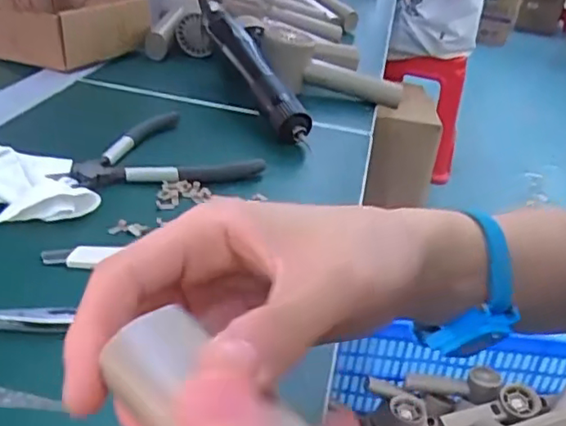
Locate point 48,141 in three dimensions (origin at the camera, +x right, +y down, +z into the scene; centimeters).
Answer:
(-22.0, -6.7, 56.6)

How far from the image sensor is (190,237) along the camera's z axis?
7.95 inches

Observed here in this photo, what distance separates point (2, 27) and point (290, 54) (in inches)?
11.77

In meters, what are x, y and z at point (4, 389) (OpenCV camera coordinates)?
(-0.122, 0.077, 0.265)

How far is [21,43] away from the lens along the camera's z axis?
60.9cm

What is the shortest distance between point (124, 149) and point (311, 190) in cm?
20.9

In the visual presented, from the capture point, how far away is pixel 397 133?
1.433 meters

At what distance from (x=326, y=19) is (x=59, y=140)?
44.9 centimetres

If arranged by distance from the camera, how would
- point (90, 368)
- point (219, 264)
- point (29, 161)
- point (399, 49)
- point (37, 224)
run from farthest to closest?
point (399, 49), point (29, 161), point (37, 224), point (219, 264), point (90, 368)

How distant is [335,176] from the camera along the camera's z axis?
60.6cm

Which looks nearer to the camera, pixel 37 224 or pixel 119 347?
pixel 119 347

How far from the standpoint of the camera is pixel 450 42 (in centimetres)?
192.4

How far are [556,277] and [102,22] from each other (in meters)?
0.481

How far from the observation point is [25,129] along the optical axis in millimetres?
551

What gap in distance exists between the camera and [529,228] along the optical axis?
35.3 cm

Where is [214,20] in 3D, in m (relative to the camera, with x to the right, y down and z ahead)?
(-0.068, -0.192, 0.604)

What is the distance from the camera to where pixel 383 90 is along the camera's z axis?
64.6 centimetres

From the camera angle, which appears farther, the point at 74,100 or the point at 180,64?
the point at 180,64

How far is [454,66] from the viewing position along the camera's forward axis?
1.979 m

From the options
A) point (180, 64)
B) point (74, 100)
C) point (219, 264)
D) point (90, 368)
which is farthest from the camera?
point (180, 64)

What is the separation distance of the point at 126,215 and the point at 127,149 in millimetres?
98

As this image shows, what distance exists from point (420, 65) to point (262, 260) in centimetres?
179.7
